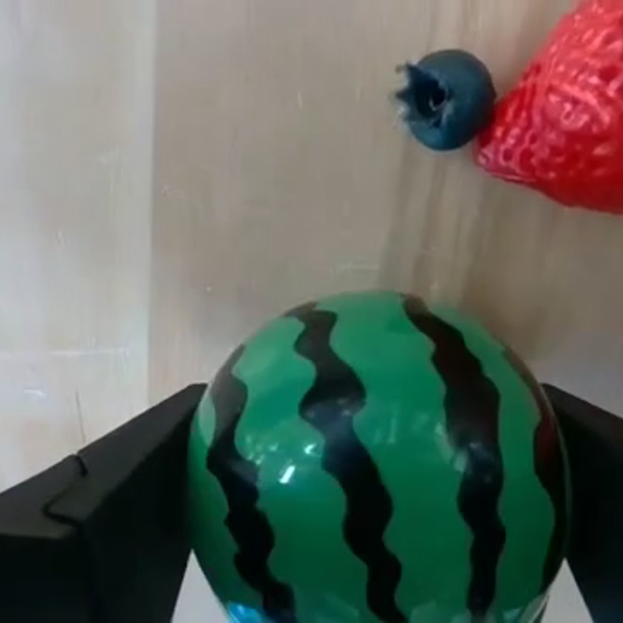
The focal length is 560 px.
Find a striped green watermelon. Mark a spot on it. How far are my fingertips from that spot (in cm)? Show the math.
Where the fingertips would meet: at (381, 414), depth ≈ 11.0 cm
Striped green watermelon: at (378, 481), depth ≈ 6.8 cm
Forward = object depth − fingertip depth = 6.8 − 11.0 = -4.2 cm
Right of the fingertips ≈ -0.4 cm
Down from the fingertips ≈ 0.1 cm
Distance = √(forward² + right² + down²) = √((-4.2)² + (-0.4)² + 0.1²) = 4.2 cm
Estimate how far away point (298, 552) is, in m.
0.07
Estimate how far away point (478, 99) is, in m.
0.08
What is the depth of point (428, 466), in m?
0.07
